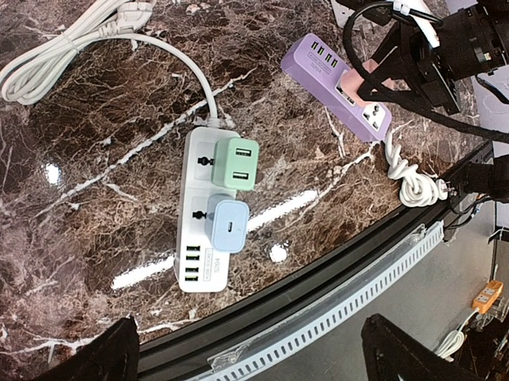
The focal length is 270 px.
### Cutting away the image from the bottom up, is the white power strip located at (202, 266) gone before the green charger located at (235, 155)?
Yes

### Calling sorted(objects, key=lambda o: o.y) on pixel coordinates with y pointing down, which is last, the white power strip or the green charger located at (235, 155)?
The white power strip

